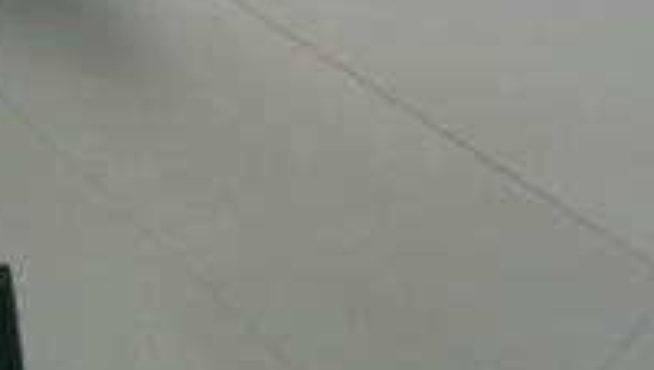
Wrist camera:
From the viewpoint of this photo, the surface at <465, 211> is 22 centimeters away.
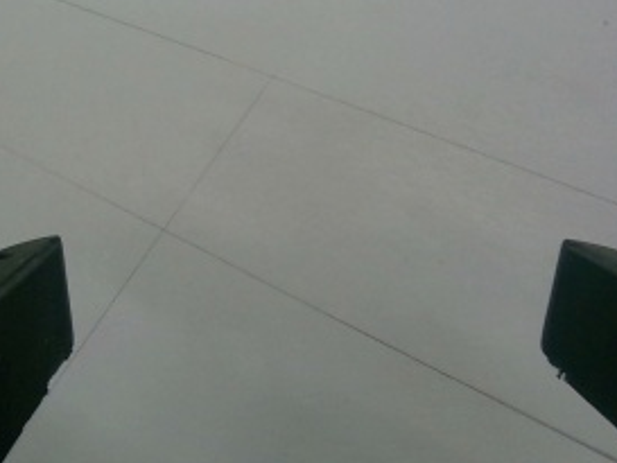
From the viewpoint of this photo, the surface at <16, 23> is 26 centimeters away.
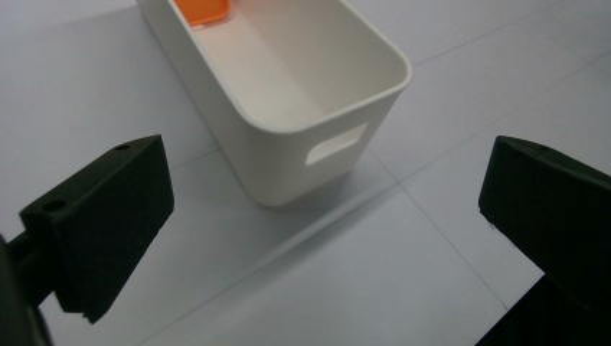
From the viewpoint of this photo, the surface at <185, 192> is 21 centimeters away.
